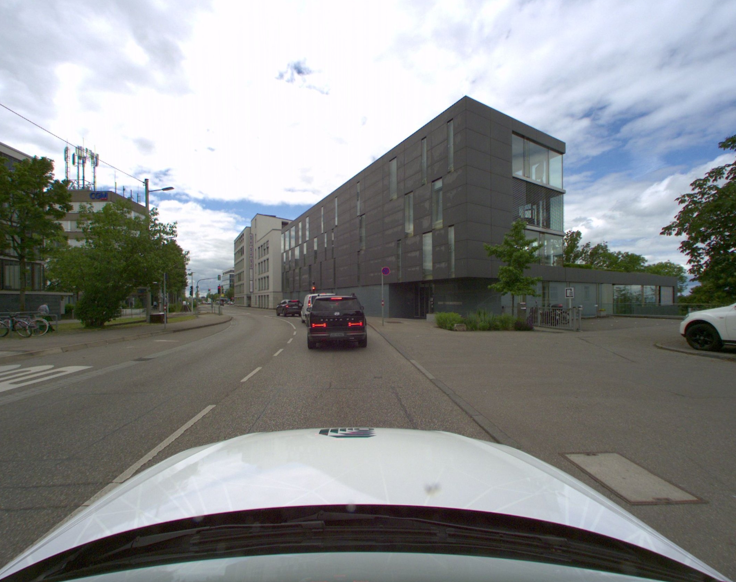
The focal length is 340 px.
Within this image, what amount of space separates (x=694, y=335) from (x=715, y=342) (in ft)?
1.68

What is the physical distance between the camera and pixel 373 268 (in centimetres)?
2907

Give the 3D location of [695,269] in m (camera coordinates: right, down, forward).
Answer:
(11.19, -0.70, 12.57)

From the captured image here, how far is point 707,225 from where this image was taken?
36.4 feet

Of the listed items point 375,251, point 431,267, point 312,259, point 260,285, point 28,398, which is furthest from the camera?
point 260,285

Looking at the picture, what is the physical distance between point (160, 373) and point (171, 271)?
44.2 feet

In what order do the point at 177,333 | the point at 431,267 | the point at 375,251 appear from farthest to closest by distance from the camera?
the point at 375,251, the point at 431,267, the point at 177,333

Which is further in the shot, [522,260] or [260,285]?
[260,285]

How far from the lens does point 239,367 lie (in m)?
7.54

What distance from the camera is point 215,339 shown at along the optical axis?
561 inches

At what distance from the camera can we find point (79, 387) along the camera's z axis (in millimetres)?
6024

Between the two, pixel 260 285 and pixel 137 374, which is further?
pixel 260 285

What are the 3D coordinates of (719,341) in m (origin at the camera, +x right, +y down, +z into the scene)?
(8.98, 1.29, 9.38)

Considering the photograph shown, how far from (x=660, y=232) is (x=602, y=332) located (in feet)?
14.9

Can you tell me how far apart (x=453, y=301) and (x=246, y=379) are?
2071 cm

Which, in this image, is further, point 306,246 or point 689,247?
point 306,246

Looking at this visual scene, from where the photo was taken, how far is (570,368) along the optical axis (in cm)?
733

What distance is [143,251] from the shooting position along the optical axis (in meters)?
17.4

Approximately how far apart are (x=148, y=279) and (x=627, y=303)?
115 ft

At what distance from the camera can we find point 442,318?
17248mm

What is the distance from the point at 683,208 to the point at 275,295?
55.9 meters

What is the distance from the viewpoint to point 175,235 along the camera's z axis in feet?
57.9

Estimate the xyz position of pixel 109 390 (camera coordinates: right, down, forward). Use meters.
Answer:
(-4.75, 1.78, 5.75)
